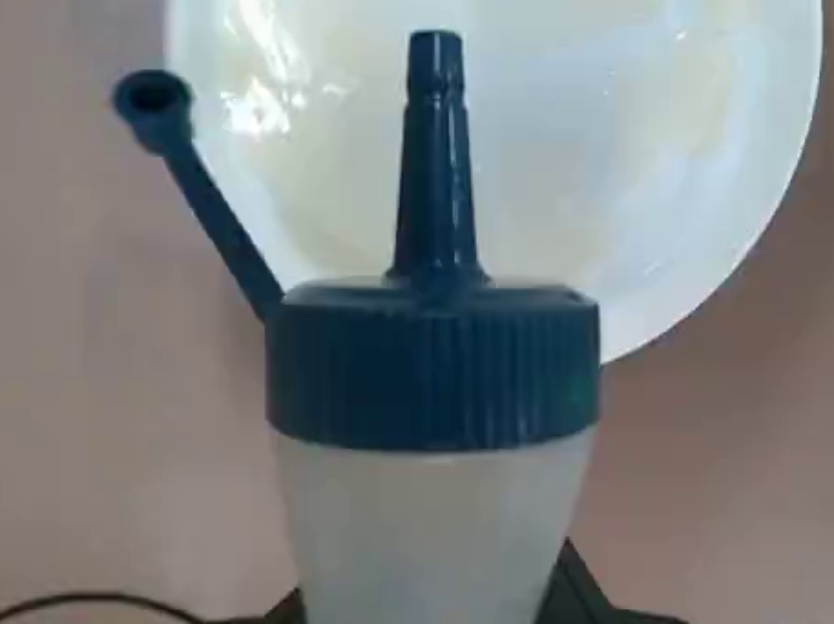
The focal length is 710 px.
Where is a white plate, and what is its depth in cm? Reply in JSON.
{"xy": [637, 17], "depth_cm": 21.2}
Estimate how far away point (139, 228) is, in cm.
21.6
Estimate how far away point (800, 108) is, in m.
0.213
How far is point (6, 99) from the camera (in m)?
0.194
